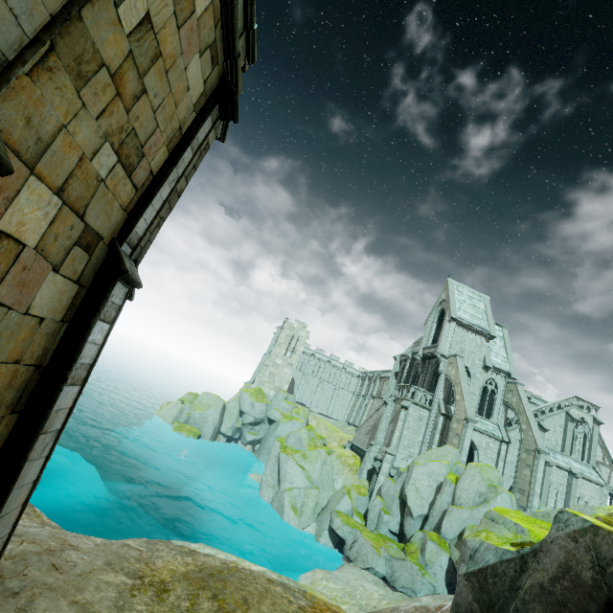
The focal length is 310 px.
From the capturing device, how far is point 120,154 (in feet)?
16.4

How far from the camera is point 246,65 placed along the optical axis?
788 centimetres

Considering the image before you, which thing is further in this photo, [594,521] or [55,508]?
[55,508]

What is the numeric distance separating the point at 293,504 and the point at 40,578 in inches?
930

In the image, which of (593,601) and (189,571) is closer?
(593,601)

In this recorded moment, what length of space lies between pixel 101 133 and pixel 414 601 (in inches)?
846

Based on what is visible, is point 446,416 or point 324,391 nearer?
point 446,416

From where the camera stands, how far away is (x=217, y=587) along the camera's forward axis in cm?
792

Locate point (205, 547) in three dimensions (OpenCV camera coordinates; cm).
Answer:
(-316, 752, 957)

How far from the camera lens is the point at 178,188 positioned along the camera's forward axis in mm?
7234

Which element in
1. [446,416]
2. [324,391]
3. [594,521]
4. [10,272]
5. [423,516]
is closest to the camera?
[10,272]

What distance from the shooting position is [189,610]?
6.96 meters

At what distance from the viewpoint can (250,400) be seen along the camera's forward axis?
45562mm

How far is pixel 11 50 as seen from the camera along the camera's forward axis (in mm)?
2836

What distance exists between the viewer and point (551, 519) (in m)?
8.31

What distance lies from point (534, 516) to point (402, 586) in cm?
1444

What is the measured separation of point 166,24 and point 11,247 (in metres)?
4.04

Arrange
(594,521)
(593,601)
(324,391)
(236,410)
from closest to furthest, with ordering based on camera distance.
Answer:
(593,601)
(594,521)
(236,410)
(324,391)

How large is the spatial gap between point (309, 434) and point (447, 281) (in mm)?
23222

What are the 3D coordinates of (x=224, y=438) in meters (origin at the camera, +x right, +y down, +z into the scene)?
(-11.88, 19.11, 44.47)

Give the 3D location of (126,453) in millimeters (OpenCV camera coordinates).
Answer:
(-21423, 17539, 36562)

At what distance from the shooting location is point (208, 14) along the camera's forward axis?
5.62 metres

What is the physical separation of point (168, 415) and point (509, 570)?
44021 millimetres
